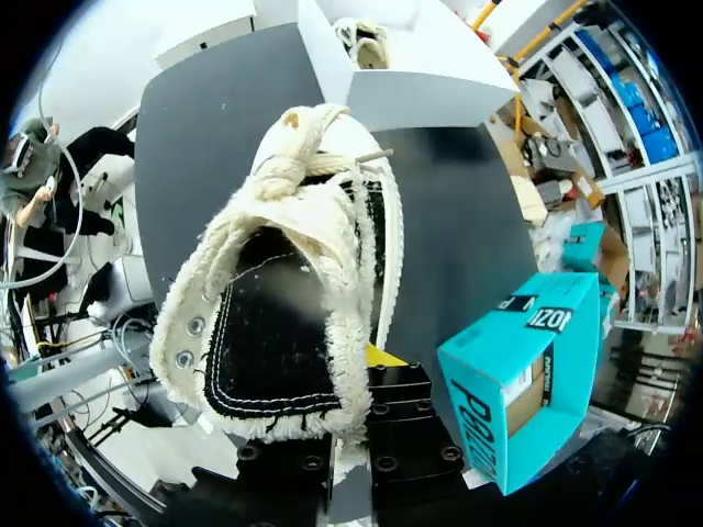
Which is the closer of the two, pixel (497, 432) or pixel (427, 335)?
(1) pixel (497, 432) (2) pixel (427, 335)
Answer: 1
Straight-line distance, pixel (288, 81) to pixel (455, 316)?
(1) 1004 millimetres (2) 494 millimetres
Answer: 2
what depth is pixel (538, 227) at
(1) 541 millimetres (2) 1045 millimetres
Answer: 2
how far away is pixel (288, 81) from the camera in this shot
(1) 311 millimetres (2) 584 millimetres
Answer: 1
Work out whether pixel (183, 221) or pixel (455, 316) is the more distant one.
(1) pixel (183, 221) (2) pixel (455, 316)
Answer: 2
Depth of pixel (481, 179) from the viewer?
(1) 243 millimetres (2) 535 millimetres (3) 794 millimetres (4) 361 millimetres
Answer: 4
